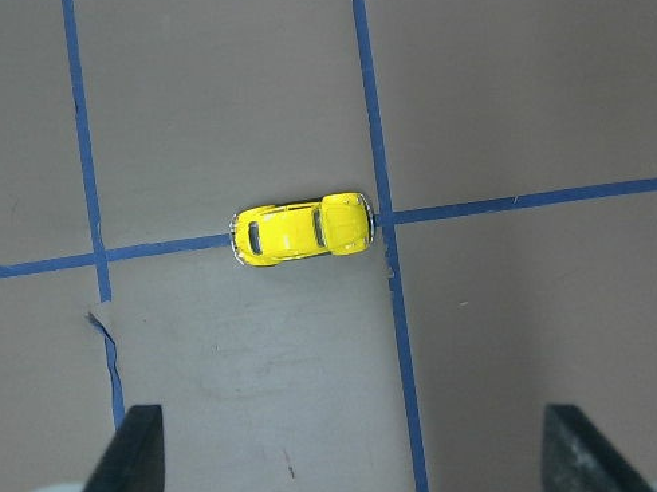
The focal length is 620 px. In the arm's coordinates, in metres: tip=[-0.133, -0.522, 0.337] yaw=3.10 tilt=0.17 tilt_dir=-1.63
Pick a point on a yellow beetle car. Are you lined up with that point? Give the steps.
Yellow beetle car: pixel (271, 235)
Spot straight below the gripper: (318, 291)
Gap right in the picture ≈ -0.036 m
Gap up in the picture ≈ 0.047 m
Picture right, in the arm's axes = (cos(yaw), sin(yaw)) = (cos(3.10), sin(3.10)) = (-0.999, 0.042)
Picture up, in the arm's axes = (-sin(yaw), cos(yaw)) = (-0.042, -0.999)
Move = gap right × picture right + gap up × picture up = -0.036 × (-0.999, 0.042) + 0.047 × (-0.042, -0.999) = (0.034, -0.048) m
Target = tip + move = (-0.133, -0.522) + (0.034, -0.048) = (-0.099, -0.570) m
Distance to move = √(0.034² + (-0.048)²) = 0.059 m
Lined up (within 0.02 m)? 0.059 ≥ 0.02, so no
